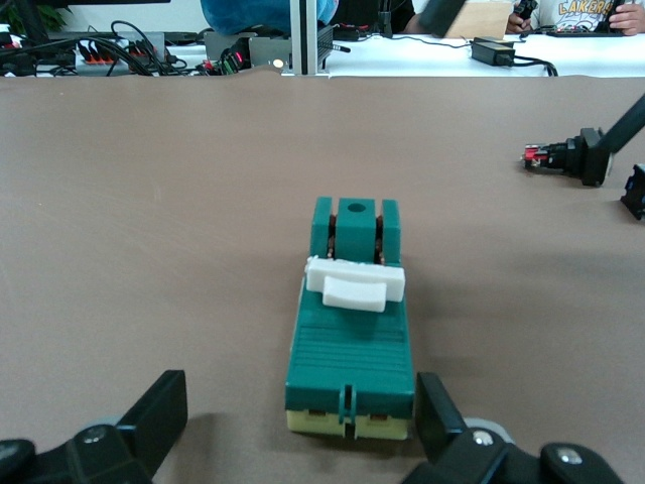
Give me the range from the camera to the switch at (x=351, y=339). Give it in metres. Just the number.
0.142
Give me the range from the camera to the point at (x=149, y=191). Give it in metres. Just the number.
0.309
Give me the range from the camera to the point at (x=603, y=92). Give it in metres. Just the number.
0.562
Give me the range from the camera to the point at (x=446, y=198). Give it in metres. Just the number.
0.297
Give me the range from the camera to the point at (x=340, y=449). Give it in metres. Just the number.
0.138
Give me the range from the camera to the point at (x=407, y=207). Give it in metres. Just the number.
0.286
